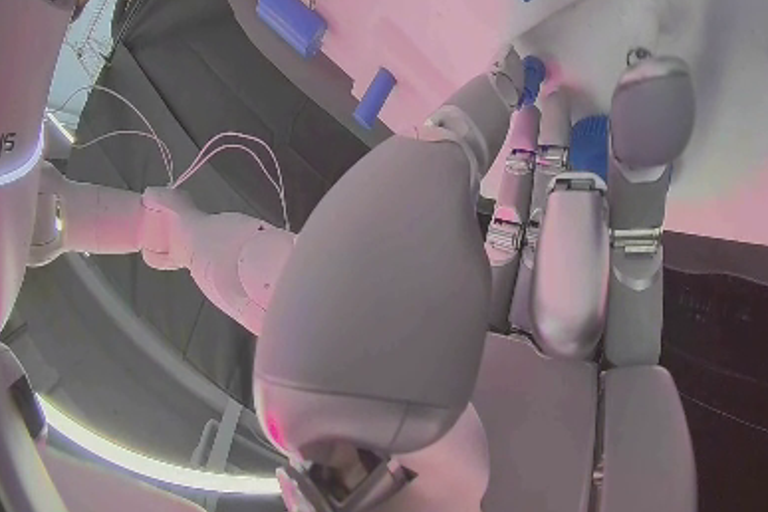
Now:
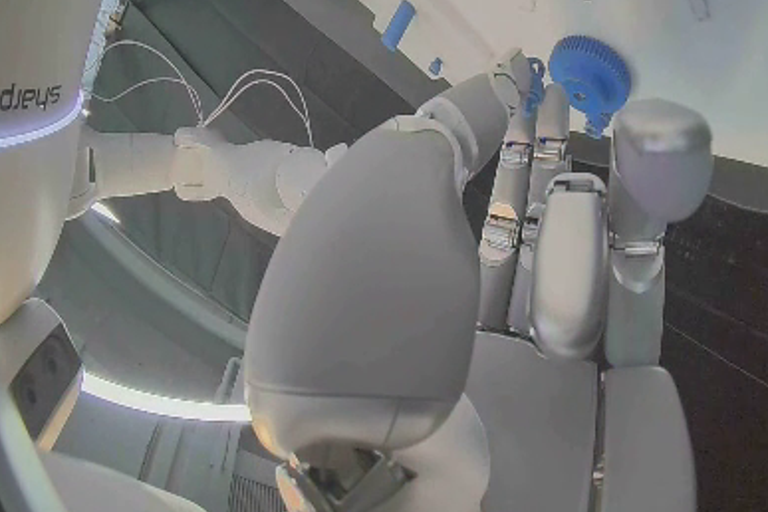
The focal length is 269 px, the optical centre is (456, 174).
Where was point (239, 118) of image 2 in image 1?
[223, 177]
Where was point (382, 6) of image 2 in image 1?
[359, 72]
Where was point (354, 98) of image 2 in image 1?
[340, 161]
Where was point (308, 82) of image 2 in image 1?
[294, 142]
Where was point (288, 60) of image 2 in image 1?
[274, 119]
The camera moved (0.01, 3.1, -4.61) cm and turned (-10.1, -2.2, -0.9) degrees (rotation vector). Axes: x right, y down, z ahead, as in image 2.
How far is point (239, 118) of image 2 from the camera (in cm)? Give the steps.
In image 1: (223, 177)
Lens distortion: too large to triangulate
Estimated depth ≈ 101.6 cm
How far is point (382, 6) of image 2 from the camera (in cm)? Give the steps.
In image 1: (359, 72)
Lens distortion: too large to triangulate
Estimated depth ≈ 29.5 cm
